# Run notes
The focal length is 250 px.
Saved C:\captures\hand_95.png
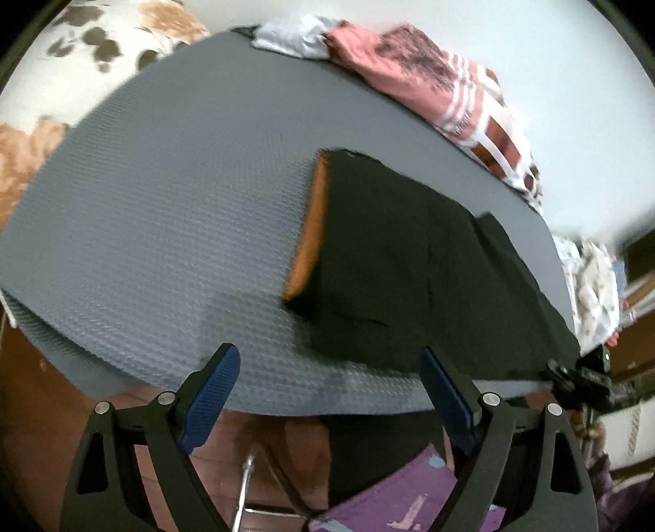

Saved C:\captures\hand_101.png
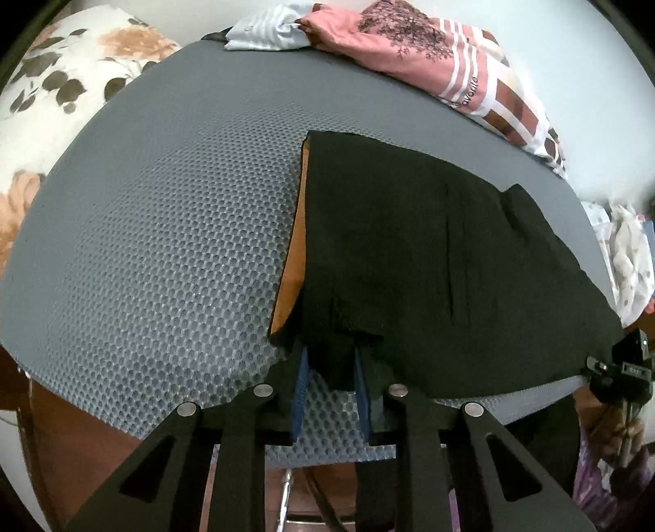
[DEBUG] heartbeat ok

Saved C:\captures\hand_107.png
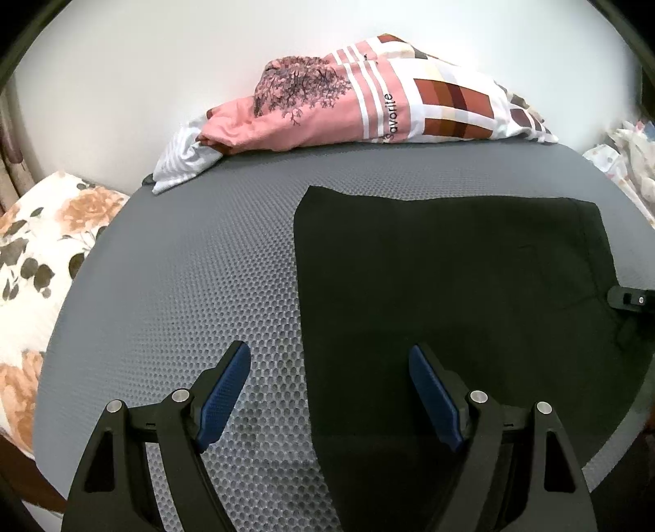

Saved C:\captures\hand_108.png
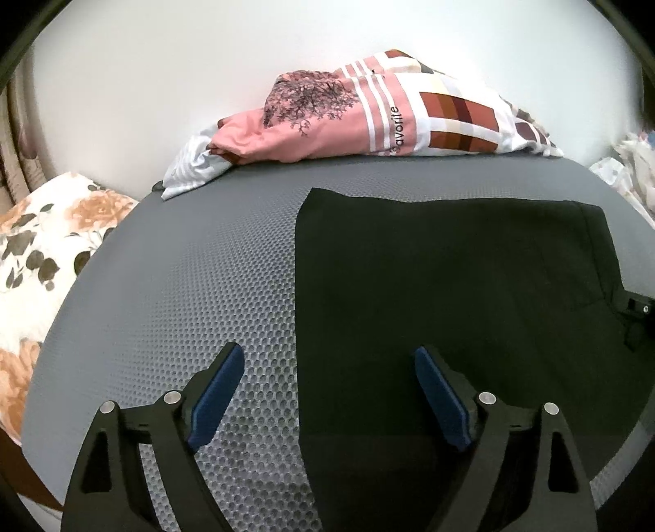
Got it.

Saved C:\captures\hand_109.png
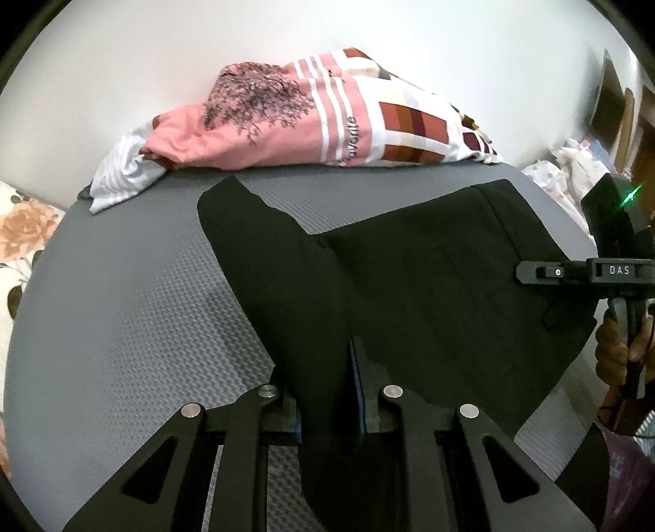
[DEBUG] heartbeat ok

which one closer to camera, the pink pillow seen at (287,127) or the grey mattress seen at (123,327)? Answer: The grey mattress
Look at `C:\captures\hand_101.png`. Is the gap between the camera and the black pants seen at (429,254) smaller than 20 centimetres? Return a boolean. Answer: True
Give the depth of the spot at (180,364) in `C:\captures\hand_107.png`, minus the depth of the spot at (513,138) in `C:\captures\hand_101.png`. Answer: -21.3 centimetres
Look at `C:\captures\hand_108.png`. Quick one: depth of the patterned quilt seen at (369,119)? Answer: 31.8 centimetres
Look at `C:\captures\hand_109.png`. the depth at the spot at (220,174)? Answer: 33.5 centimetres
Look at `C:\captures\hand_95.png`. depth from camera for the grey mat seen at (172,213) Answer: 15.5 centimetres
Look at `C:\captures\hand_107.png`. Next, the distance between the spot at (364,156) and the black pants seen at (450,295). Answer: 27.3 centimetres
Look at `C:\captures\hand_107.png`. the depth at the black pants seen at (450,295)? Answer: 13.5 centimetres
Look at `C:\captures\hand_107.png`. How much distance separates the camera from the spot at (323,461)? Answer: 9.6 centimetres
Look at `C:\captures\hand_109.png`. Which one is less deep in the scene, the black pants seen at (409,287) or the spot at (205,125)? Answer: The black pants seen at (409,287)
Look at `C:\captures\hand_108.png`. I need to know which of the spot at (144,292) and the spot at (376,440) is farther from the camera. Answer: The spot at (144,292)
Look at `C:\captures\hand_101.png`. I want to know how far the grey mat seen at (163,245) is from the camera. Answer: 13.7 centimetres
